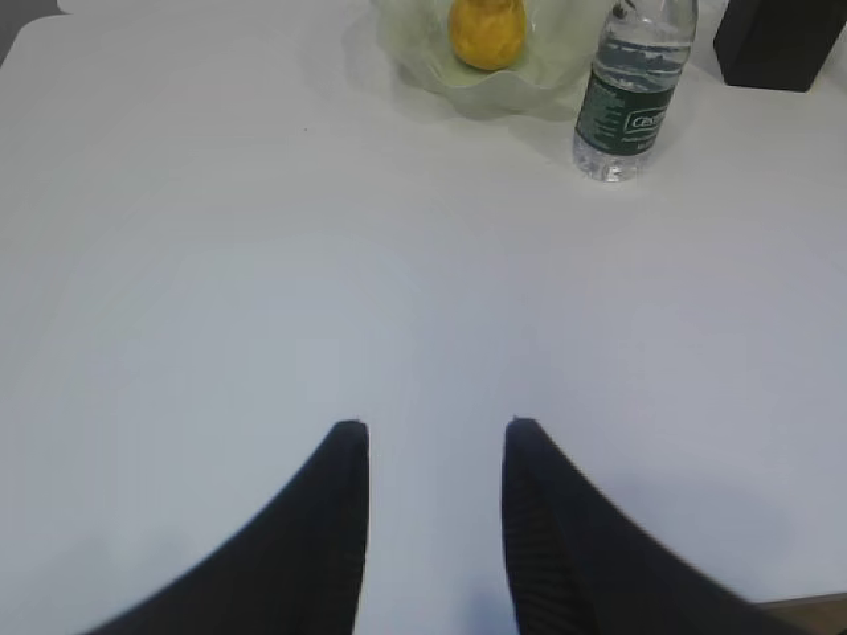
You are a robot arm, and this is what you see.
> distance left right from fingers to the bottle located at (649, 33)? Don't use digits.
Right fourteen centimetres
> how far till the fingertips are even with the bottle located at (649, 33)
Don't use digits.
Thirty-four centimetres
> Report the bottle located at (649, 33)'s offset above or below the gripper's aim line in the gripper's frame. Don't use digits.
Up eight centimetres
